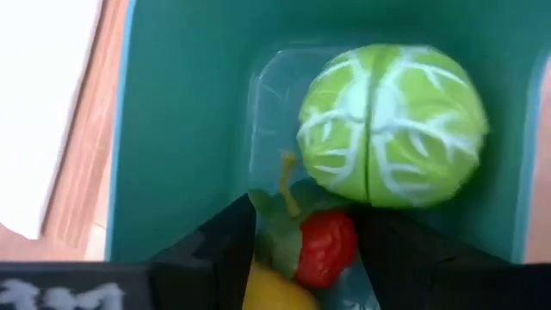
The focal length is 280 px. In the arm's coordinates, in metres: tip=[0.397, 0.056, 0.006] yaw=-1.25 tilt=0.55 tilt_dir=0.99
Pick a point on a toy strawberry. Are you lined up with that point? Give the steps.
Toy strawberry: pixel (306, 238)
Spot straight below the gripper: (303, 203)
Gap right in the image ≈ 0.007 m
Gap up in the image ≈ -0.009 m
Image right, in the arm's axes = (cos(yaw), sin(yaw)) = (cos(-1.25), sin(-1.25)) = (0.315, -0.949)
Image up, in the arm's axes = (-sin(yaw), cos(yaw)) = (0.949, 0.315)
Move = gap right · image right + gap up · image up = 0.007 · (0.315, -0.949) + (-0.009) · (0.949, 0.315) = (-0.006, -0.009) m
Target = tip + move = (0.397, 0.056) + (-0.006, -0.009) = (0.391, 0.047) m
Distance to move = √((-0.006)² + (-0.009)²) = 0.011 m
Lined up (within 0.02 m)? 0.011 < 0.02, so yes
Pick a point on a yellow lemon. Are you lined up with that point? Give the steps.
Yellow lemon: pixel (272, 294)
Spot straight below the gripper: (303, 203)
Gap right in the image ≈ -0.002 m
Gap up in the image ≈ -0.024 m
Image right, in the arm's axes = (cos(yaw), sin(yaw)) = (cos(-1.25), sin(-1.25)) = (0.315, -0.949)
Image up, in the arm's axes = (-sin(yaw), cos(yaw)) = (0.949, 0.315)
Move = gap right · image right + gap up · image up = -0.002 · (0.315, -0.949) + (-0.024) · (0.949, 0.315) = (-0.023, -0.006) m
Target = tip + move = (0.397, 0.056) + (-0.023, -0.006) = (0.374, 0.050) m
Distance to move = √((-0.023)² + (-0.006)²) = 0.024 m
Lined up (within 0.02 m)? 0.024 ≥ 0.02, so no
